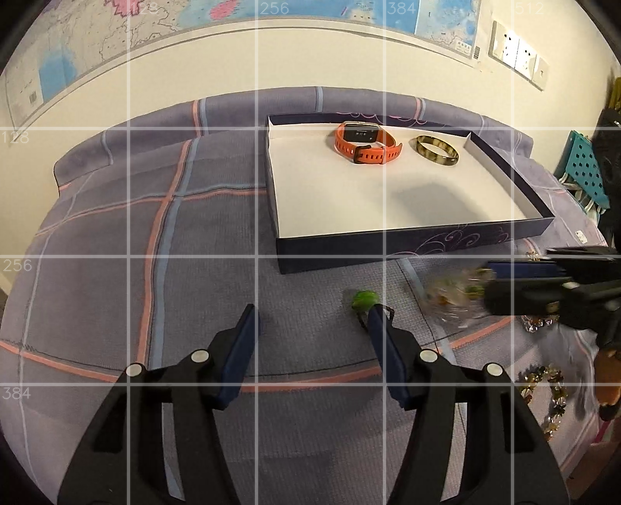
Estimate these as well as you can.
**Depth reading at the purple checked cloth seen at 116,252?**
about 5.5 inches

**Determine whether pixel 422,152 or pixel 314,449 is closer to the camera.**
pixel 314,449

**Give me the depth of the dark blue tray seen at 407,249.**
about 5.7 inches

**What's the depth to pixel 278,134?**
about 9.6 inches

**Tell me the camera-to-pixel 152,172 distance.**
about 8.1 inches

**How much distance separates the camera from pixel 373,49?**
about 9.9 inches

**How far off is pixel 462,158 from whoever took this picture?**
about 10.4 inches

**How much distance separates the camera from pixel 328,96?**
about 11.3 inches

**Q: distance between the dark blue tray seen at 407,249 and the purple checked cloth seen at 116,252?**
about 8.5 inches

